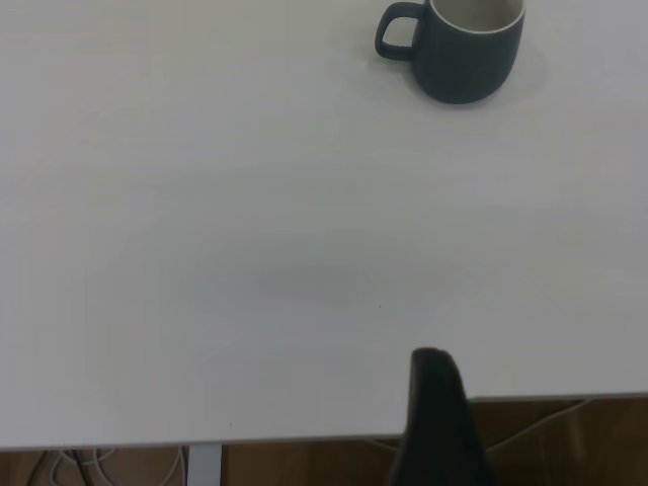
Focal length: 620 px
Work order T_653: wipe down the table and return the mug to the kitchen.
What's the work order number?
T_653
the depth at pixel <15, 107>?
The camera is 576 mm from pixel <15, 107>.
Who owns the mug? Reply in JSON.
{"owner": null, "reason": "The photo can't show who owns the mug."}
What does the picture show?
A dark mug with a pale inside stands on a white table, with a dark gripper finger at the bottom edge and cables on the brown floor below.
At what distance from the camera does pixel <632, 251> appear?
About 522 mm from the camera.
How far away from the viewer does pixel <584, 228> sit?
530 mm, roughly.
